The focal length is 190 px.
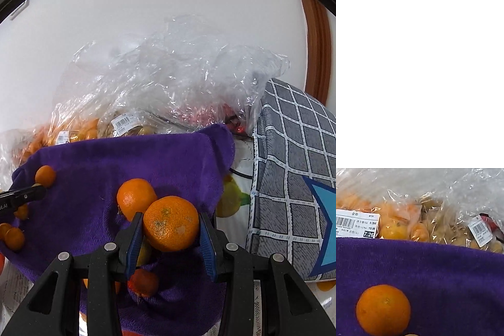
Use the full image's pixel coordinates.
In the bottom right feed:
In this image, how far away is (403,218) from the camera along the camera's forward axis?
8.39 inches

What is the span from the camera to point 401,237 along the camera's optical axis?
203 millimetres

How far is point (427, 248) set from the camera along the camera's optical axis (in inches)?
7.04

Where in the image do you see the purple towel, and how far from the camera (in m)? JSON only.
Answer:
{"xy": [473, 297], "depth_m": 0.184}

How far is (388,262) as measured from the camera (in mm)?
170

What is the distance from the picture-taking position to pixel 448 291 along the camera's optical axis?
0.595 ft

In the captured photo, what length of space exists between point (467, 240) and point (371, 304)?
0.148 meters

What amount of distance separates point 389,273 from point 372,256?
2.3 cm

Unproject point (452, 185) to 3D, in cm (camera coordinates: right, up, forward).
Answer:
(4.7, 9.7, 25.6)

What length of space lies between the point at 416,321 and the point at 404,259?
5.8cm

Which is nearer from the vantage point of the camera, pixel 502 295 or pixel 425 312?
pixel 425 312

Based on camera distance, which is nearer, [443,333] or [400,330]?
[400,330]

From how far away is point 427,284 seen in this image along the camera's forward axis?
181 millimetres

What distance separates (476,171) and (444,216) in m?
0.095

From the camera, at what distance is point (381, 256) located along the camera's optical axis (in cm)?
16.8

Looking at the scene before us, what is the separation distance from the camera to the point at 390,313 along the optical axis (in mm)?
120

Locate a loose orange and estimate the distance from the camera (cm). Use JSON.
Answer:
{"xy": [383, 311], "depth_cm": 11.9}

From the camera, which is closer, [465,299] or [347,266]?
[347,266]

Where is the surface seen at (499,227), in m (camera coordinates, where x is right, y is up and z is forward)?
(0.108, 0.037, 0.241)
